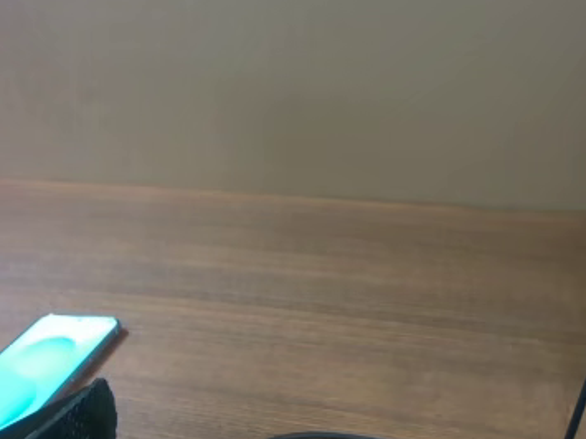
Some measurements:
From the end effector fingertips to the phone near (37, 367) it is 0.37m.
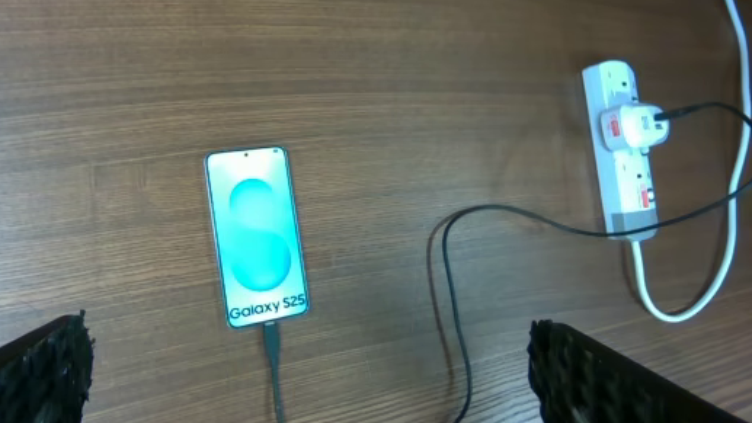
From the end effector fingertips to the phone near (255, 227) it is 0.31m.
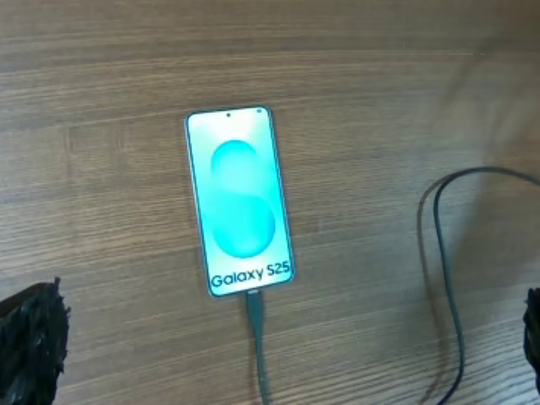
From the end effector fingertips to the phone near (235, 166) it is 0.31m.
